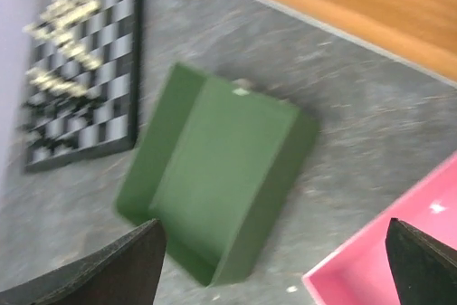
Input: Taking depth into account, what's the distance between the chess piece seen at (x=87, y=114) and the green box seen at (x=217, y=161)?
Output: 265 mm
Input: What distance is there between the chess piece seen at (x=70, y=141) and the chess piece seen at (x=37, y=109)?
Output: 128 mm
